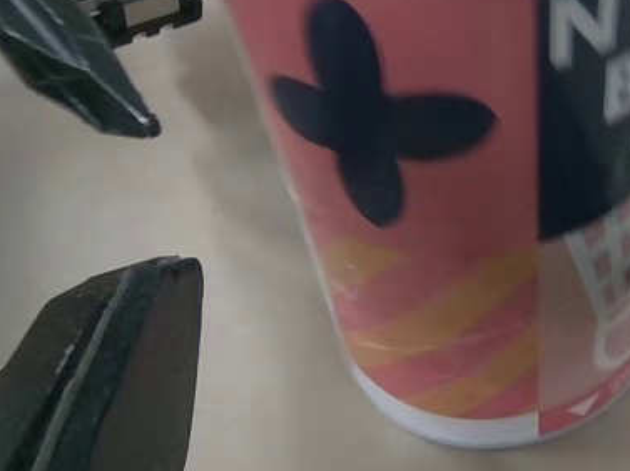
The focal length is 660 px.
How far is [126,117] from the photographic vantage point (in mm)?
150

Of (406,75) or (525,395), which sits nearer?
(406,75)

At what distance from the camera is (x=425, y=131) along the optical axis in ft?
0.249

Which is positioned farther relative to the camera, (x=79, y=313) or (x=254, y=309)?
(x=254, y=309)

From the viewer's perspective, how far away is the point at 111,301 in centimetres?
7.6

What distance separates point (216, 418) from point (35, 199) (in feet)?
0.375

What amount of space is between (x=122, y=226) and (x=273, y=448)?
91mm

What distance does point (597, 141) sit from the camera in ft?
0.257

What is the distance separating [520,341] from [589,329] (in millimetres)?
12

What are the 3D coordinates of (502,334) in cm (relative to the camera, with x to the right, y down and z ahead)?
(2.9, 1.5, 10.0)

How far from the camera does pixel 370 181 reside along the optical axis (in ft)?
0.279

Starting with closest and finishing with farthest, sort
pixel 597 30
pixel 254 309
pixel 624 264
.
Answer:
pixel 597 30 → pixel 624 264 → pixel 254 309

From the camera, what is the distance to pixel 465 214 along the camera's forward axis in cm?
8.4

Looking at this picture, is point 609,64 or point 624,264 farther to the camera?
point 624,264

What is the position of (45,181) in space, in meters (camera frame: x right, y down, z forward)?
(-0.089, -0.018, 0.223)

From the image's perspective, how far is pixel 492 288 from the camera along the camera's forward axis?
0.093m

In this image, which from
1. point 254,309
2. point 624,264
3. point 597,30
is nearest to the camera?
point 597,30

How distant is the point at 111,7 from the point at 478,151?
16.3 centimetres

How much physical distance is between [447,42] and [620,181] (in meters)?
0.035

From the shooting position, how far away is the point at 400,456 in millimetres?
126

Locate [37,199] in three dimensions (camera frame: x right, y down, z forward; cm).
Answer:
(-8.9, -1.2, 21.7)

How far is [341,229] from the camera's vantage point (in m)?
0.096
